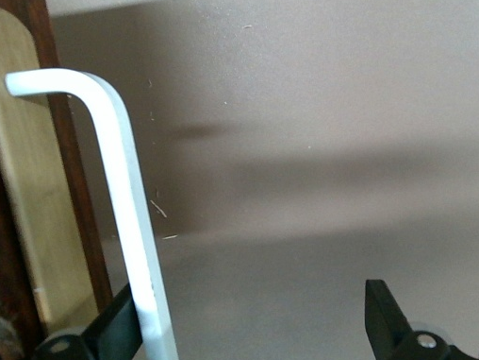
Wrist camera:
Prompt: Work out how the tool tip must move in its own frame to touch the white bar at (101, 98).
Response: 5.0 cm left, 8.3 cm up, 3.6 cm back

